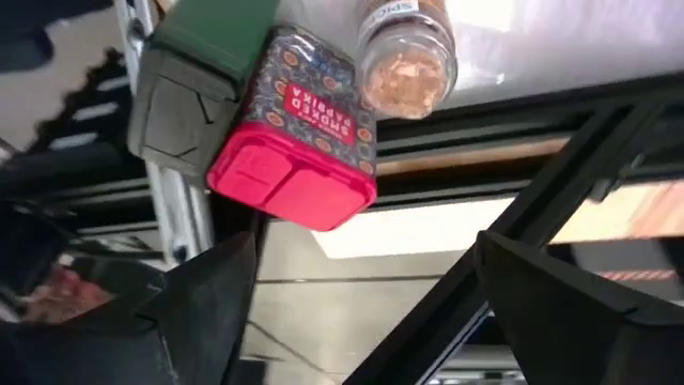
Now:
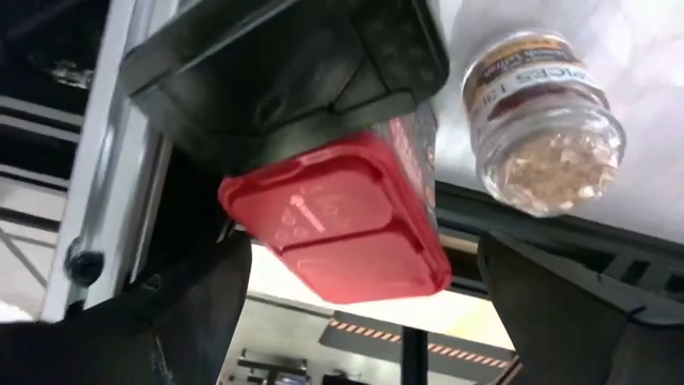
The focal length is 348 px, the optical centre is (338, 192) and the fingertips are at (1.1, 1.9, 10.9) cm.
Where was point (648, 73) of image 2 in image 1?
out of view
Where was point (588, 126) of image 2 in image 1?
[413, 44]
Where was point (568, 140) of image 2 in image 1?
[403, 59]
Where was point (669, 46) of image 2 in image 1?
out of view
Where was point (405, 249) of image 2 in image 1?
[316, 177]
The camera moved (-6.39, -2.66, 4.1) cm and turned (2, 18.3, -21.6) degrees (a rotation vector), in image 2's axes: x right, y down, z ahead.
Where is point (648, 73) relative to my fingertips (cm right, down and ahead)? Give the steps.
In image 1: out of view, so can't triangulate
Estimated depth: about 12.4 cm
Right of the camera: about 11.2 cm
Down from the camera: about -4.3 cm
Offset = (right, down, depth) - fingertips = (11.2, -4.3, 12.4) - (1.1, 1.9, 10.9) = (10.1, -6.2, 1.5) cm
Between the fingers? no
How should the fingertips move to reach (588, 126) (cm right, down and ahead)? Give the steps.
In image 1: (413, 44)
Lens distortion: small
Without the rotation = (413, 44) rotated by (-2, -18.3, 21.6) degrees = (347, 79)
Shift in x = 347 - 588 = -241 px
Pixels from centre = 347 - 338 = 9 px
Depth = (focal length * move right - pixels from centre * move ahead) / shift = (348 * (-6.39) - 9 * 4.1) / (-241) = (-2223.72 - 36.9) / (-241) = -2260.62 / (-241) = 9.4 cm
Right of the camera = (x - centre x) * depth / focal length = (588 - 338) * 9.4 / 348 = 6.8 cm
Down from the camera = (y - centre y) * depth / focal length = (126 - 192) * 9.4 / 348 = -1.8 cm
Offset = (right, down, depth) - fingertips = (6.8, -1.8, 9.4) - (1.1, 1.9, 10.9) = (5.7, -3.7, -1.5) cm
Between the fingers? no
